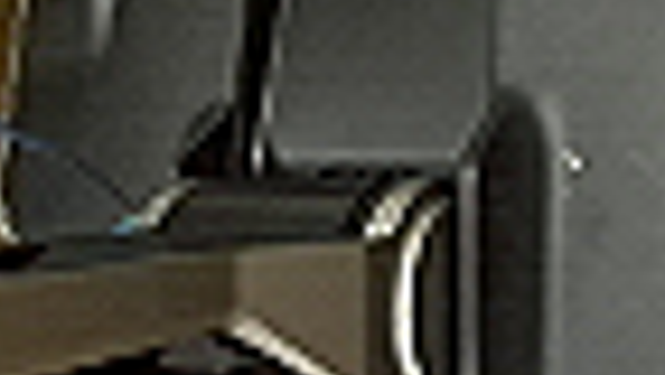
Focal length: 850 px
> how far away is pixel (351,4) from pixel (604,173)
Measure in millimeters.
234 mm.
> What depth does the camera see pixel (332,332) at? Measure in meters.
0.384 m.
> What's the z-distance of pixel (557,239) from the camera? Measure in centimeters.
44.2 cm.
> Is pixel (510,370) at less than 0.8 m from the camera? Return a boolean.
True
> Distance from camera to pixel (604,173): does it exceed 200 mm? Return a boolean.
True
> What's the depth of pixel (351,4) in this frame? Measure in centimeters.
58.6 cm.
